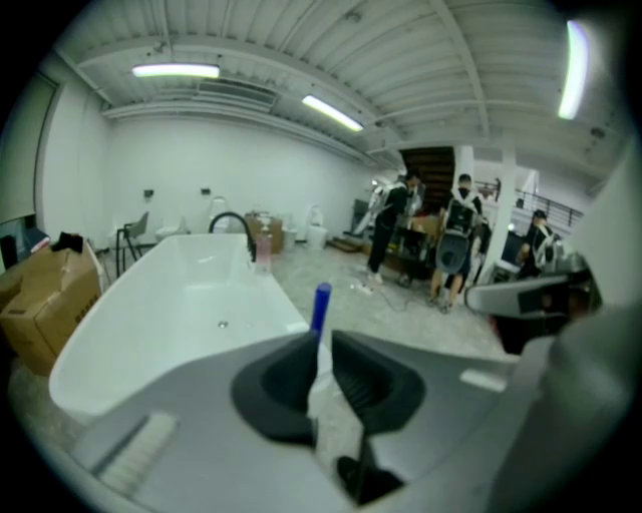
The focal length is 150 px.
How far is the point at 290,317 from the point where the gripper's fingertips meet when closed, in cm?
37.4

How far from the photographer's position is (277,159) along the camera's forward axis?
2.769m

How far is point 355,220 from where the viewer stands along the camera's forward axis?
4.336 meters

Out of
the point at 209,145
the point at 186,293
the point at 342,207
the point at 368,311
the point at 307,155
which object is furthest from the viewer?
the point at 342,207

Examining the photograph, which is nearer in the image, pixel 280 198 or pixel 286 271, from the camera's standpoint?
pixel 286 271

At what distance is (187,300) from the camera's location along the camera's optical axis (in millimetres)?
940

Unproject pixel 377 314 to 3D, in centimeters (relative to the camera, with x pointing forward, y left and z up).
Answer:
(140.3, -55.6, -56.6)

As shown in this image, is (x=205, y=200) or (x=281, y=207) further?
(x=281, y=207)

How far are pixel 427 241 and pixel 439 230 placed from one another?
0.557m

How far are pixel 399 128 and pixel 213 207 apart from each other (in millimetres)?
3936

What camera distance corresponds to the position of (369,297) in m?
1.706

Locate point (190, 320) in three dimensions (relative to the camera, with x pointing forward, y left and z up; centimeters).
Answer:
(78.3, 88.3, -42.2)

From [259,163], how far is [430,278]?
397.2cm

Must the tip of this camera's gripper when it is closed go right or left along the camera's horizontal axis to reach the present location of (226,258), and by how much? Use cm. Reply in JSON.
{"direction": "left", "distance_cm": 88.9}

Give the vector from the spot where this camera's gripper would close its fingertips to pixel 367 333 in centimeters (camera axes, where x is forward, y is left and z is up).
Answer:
(102.6, -36.7, -56.9)

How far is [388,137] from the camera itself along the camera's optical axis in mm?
2726

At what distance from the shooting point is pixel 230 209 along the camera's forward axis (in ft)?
8.487

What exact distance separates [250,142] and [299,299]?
303.7 centimetres

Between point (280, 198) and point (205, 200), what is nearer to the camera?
point (205, 200)

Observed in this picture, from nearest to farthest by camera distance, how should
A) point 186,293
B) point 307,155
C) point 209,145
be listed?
point 186,293
point 209,145
point 307,155

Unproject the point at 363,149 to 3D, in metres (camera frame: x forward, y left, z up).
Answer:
(3.570, -1.151, 2.971)

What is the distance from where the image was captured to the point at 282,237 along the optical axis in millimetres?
2816

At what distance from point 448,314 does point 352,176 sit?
3.944 m

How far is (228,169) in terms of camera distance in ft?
7.657

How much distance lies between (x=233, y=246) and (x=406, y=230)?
8.412 ft

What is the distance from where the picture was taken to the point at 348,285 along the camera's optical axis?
193.9cm

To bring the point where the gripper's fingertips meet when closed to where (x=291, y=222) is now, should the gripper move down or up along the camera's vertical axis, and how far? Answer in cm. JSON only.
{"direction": "up", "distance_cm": 77.5}
